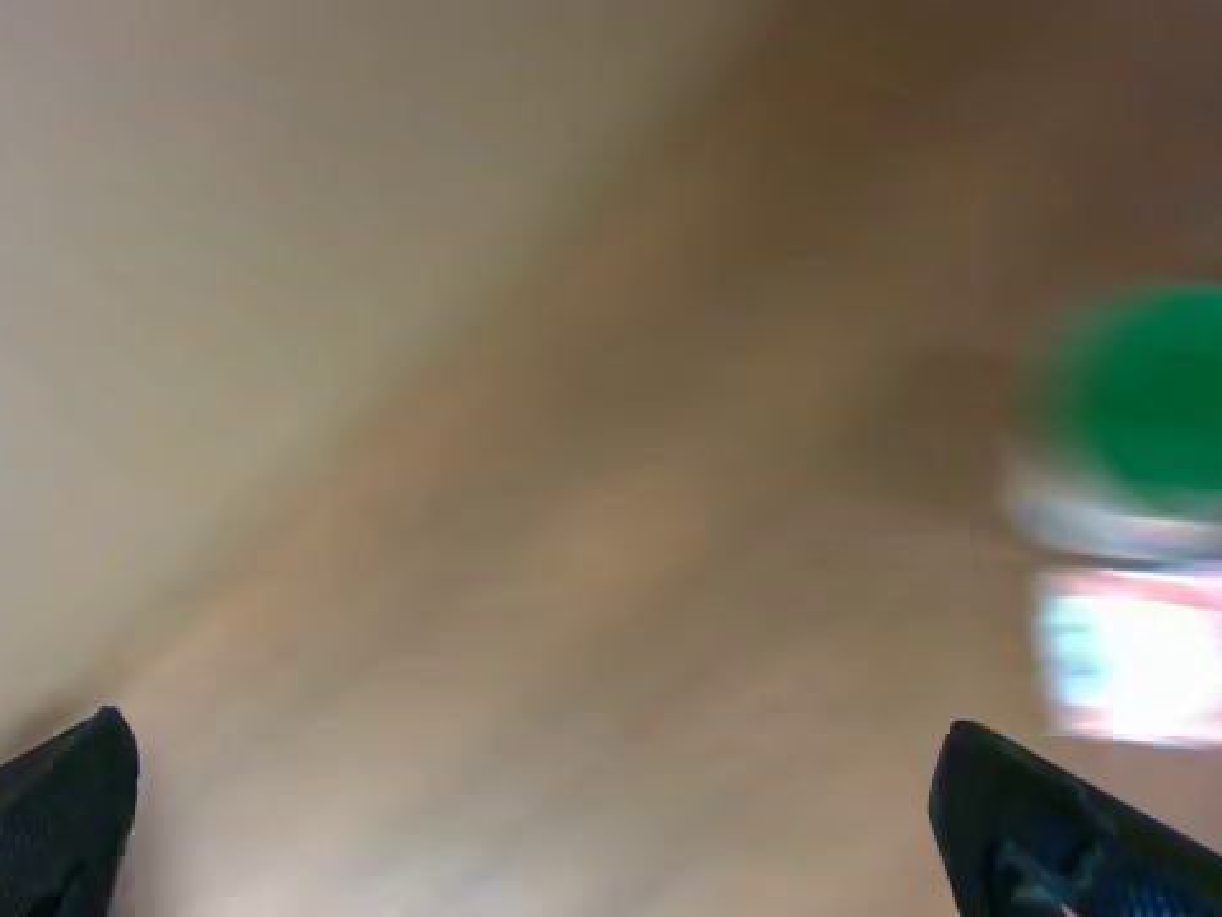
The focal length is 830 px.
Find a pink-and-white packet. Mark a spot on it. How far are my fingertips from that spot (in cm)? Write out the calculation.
Where the fingertips would meet: at (532, 759), depth: about 9.5 cm
Pink-and-white packet: at (1192, 648), depth: about 27.5 cm
Ahead = object depth - fingertip depth = 27.5 - 9.5 = 18.0 cm
Right of the fingertips: about 22.1 cm
Down from the fingertips: about 3.0 cm
Straight-line distance = sqrt(ahead^2 + right^2 + down^2) = sqrt(18.0^2 + 22.1^2 + 3.0^2) = 28.7 cm
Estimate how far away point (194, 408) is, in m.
0.40
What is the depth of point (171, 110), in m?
0.31
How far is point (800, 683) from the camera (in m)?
0.32
